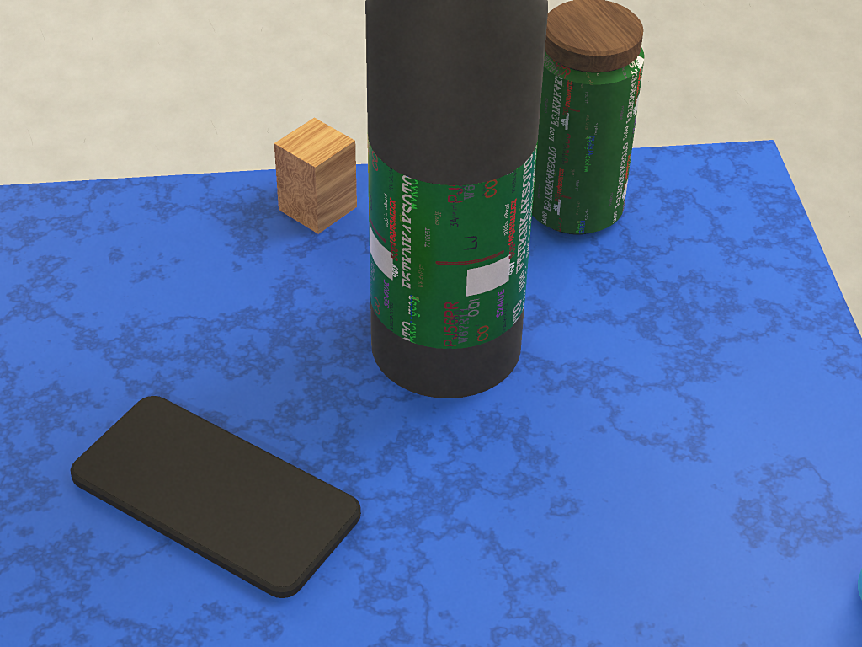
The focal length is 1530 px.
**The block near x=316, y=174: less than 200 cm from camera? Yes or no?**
Yes.

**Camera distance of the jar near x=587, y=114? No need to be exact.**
About 90 cm.

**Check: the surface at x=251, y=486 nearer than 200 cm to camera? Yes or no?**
Yes.

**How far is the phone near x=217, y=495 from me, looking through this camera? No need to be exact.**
About 80 cm.

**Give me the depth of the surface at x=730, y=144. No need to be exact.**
About 104 cm.

